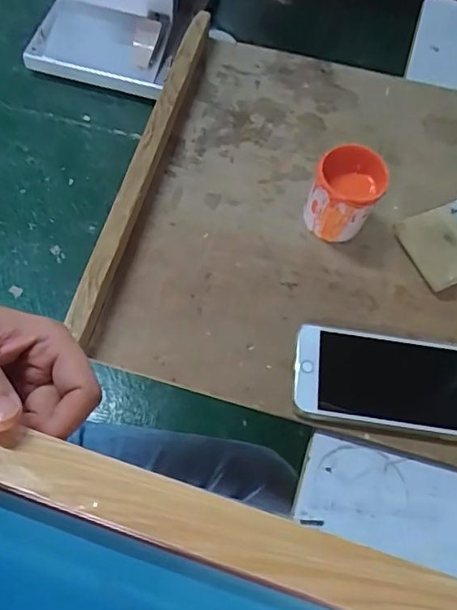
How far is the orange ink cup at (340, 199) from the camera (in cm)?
46.7
